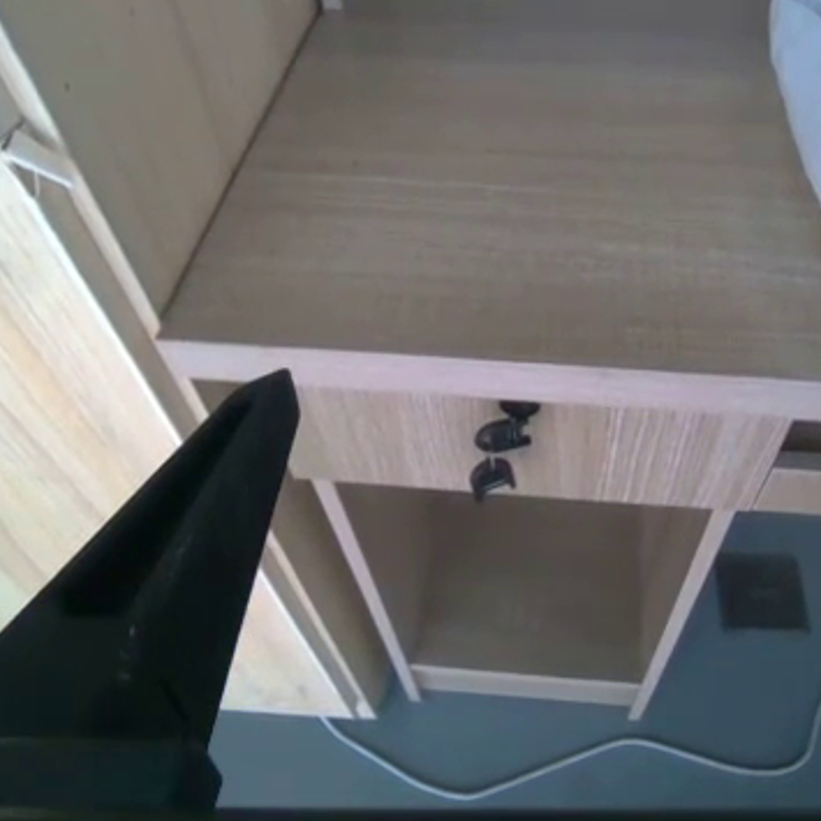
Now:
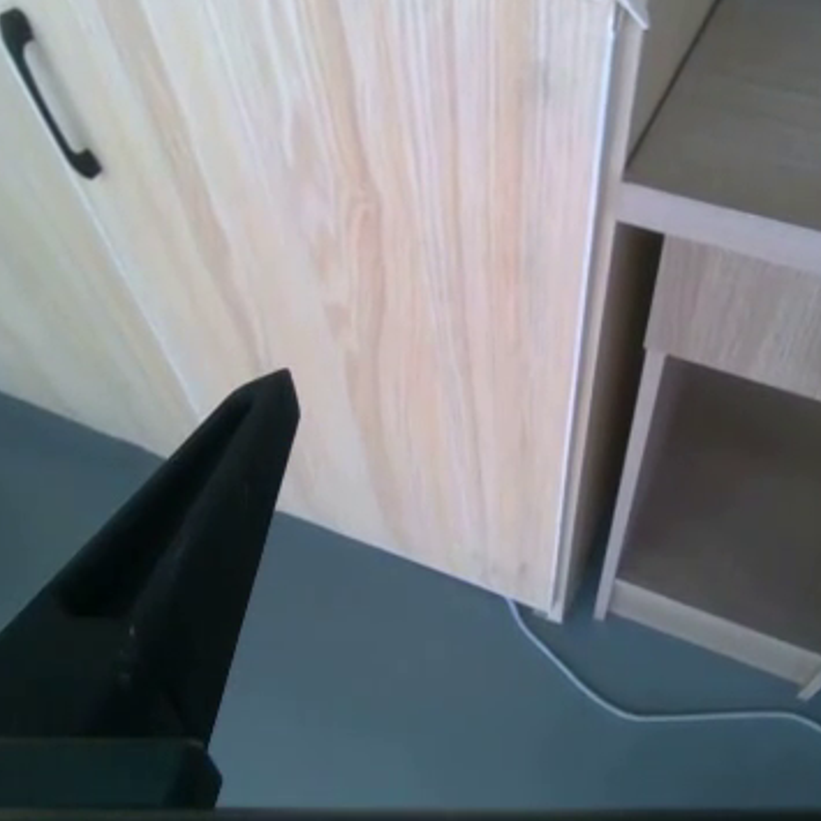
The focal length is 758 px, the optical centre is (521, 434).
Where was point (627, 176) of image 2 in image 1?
[164, 333]
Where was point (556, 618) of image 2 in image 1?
[369, 716]
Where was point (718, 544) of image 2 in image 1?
[508, 595]
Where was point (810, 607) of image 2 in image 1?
[610, 636]
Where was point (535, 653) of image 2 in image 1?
[358, 760]
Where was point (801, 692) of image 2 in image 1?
[630, 714]
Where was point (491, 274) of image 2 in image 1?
[76, 450]
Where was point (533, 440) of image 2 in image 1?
hidden
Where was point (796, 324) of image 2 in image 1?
[425, 433]
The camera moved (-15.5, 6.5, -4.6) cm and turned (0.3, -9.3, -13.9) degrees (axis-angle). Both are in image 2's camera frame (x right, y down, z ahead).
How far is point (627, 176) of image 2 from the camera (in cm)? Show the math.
Same point in image 1: (164, 333)
Lens distortion: small
With the camera's turn undone = (164, 333) rotated by (-0.3, 9.3, 13.9) degrees = (335, 279)
Disparity in x = 335 - 627 = -292 px
Pixels from centre = 335 - 521 = -186 px
Depth = (focal length · move right - pixels from centre · move ahead) / disparity = (758 · (-15.5) - (-186) · (-4.6)) / (-292) = (-11749 - 855.6) / (-292) = -12604.6 / (-292) = 43.2 cm
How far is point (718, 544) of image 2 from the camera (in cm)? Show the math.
Same point in image 1: (508, 595)
Lens distortion: small
With the camera's turn undone = (508, 595) rotated by (-0.3, 9.3, 13.9) degrees = (591, 607)
Disparity in x = 591 - 718 = -127 px
Pixels from centre = 591 - 521 = 70 px
Depth = (focal length · move right - pixels from centre · move ahead) / disparity = (758 · (-15.5) - 70 · (-4.6)) / (-127) = (-11749 - (-322)) / (-127) = -11427 / (-127) = 90.0 cm
